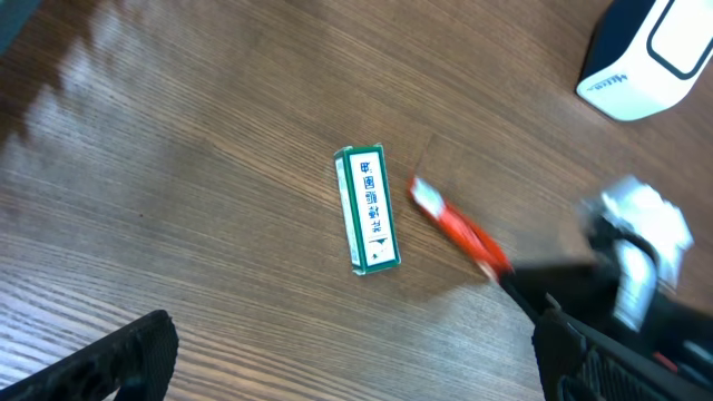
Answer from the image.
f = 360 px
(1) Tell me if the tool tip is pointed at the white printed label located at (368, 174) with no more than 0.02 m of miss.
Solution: Nope
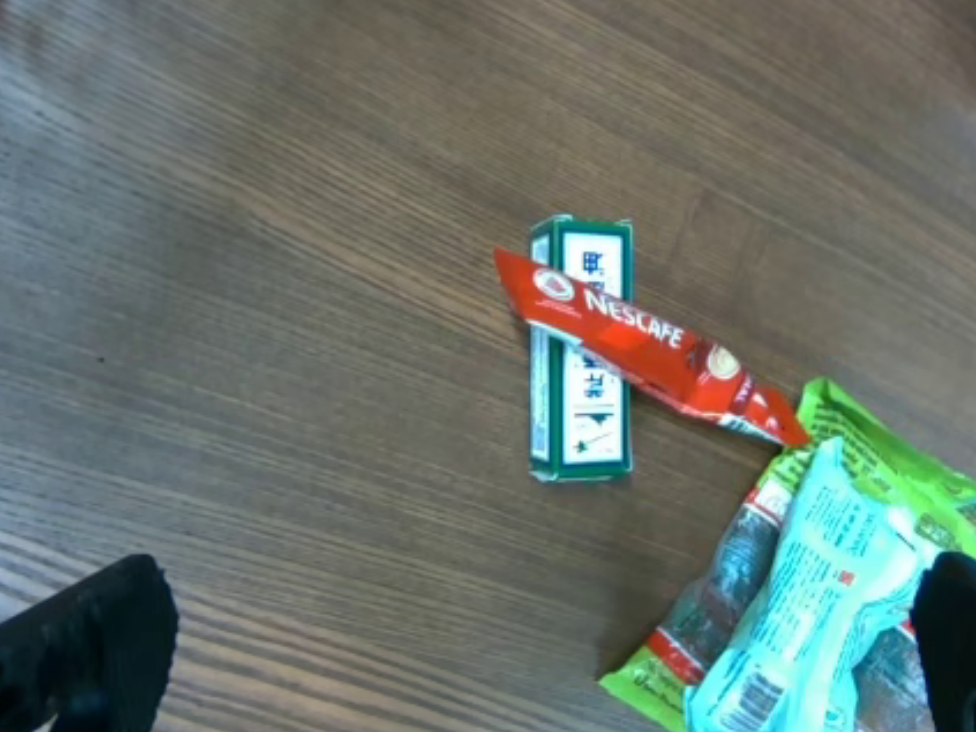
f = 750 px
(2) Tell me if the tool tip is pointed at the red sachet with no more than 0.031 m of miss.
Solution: Nope
